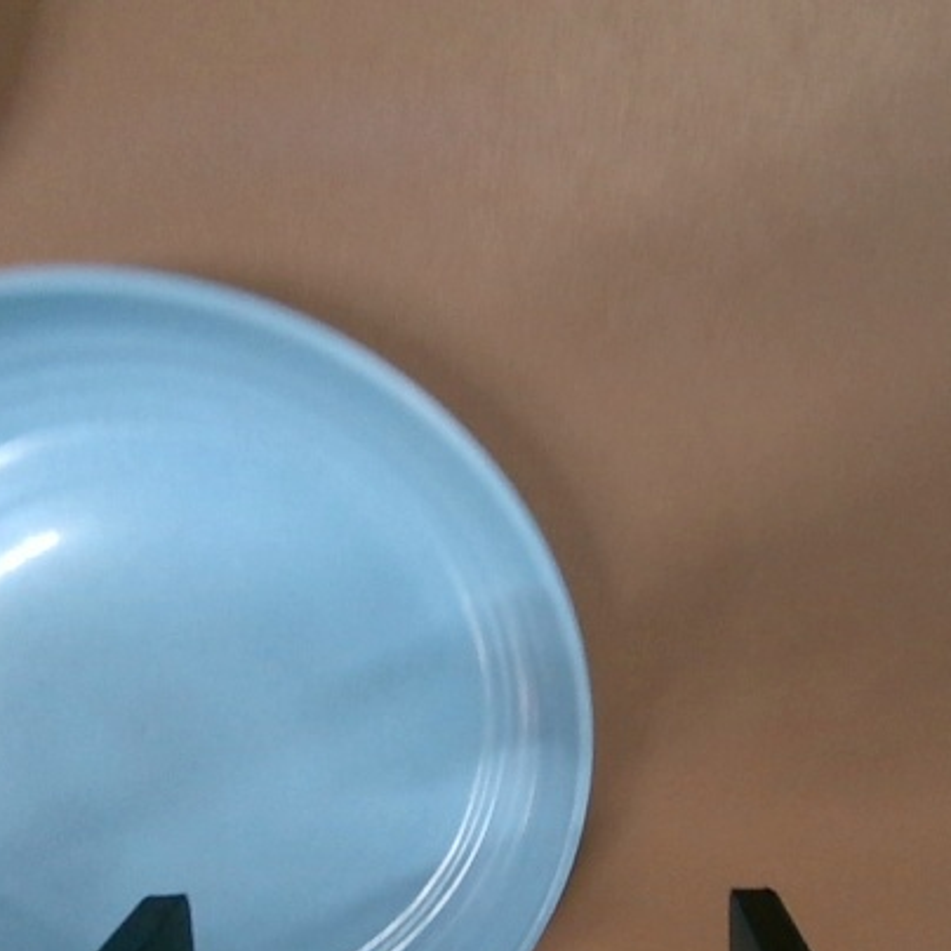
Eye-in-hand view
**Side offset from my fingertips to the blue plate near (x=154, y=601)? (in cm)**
left by 7.2

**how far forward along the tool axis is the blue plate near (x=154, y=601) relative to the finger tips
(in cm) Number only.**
4.6

